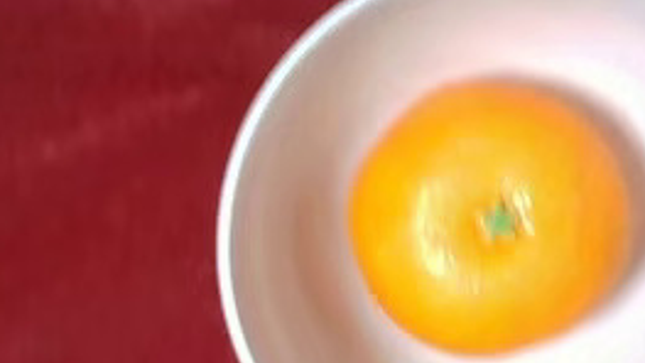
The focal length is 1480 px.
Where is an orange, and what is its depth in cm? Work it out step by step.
Pixel: (489, 199)
Edge pixels: (366, 277), (614, 153)
Span in the image = √((614 - 366)² + (277 - 153)²) = 277 px
Actual span ≈ 7.3 cm
Depth = focal length × actual span / span in the image = 1480 × 7.3 / 277 = 39.0 cm
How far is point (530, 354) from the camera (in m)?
0.423
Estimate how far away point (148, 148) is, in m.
0.433
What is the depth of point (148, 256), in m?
0.433
